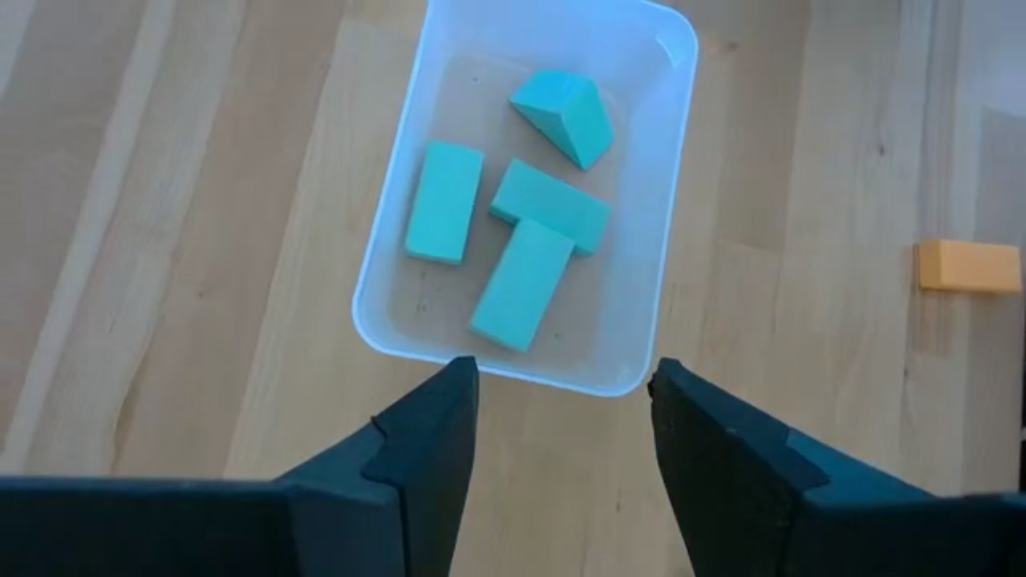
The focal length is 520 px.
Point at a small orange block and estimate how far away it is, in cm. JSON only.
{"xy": [970, 266], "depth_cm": 33.2}
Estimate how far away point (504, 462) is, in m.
0.276
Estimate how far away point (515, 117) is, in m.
0.303
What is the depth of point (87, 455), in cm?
24.2
